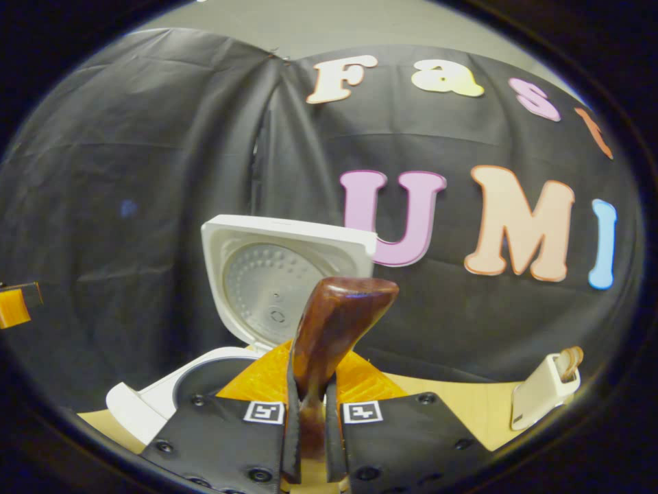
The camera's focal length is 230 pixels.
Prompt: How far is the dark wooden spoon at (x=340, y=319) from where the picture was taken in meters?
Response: 0.074 m

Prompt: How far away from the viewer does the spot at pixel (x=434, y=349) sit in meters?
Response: 0.575 m

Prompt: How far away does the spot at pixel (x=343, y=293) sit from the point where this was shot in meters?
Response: 0.073 m

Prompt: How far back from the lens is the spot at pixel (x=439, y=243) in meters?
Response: 0.566 m

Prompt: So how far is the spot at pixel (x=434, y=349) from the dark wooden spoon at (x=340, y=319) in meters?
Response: 0.691 m

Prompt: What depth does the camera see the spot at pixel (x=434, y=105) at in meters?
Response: 0.512 m

